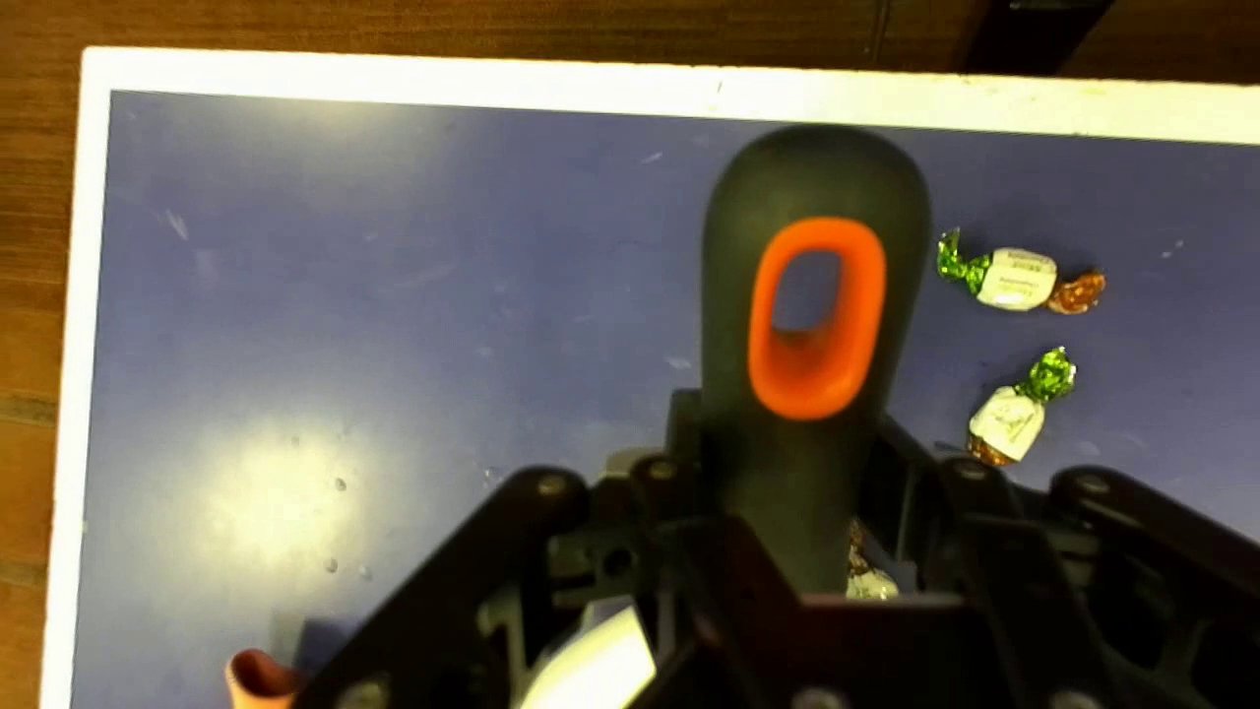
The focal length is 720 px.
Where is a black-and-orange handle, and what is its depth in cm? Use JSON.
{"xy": [820, 190], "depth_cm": 11.1}
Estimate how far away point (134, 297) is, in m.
0.38
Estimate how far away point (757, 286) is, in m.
0.12
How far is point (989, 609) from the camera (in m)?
0.09
